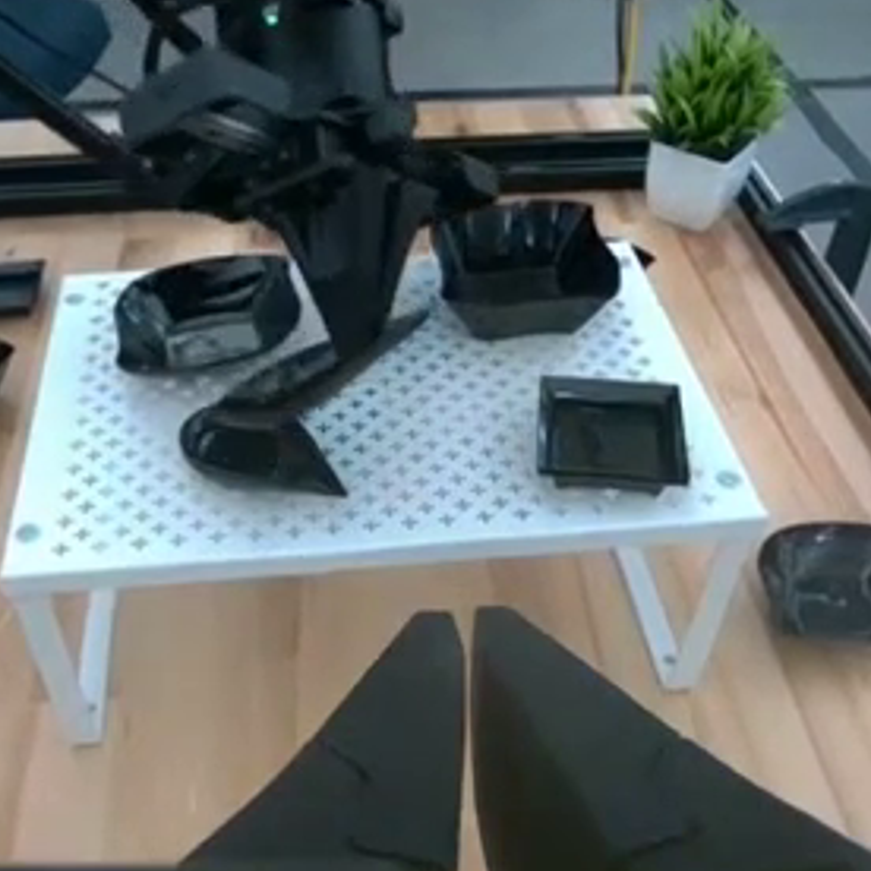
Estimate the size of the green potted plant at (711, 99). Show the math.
Actual size ≈ 15.1 cm
Edges: (652, 209), (750, 29)
Size in the image = √((750 − 652)² + (209 − 29)²) = 205 px
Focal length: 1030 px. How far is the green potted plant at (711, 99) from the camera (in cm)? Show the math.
Distance from the camera = focal length × actual size ÷ size in the image = 1030 × 15.1 ÷ 205 = 75.9 cm
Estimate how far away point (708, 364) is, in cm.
71.8
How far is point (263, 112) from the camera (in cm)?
34.6
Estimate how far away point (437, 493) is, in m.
0.44
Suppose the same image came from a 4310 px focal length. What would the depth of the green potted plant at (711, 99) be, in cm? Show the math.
Distance from the camera = focal length × actual size ÷ size in the image = 4310 × 15.1 ÷ 205 = 317.5 cm
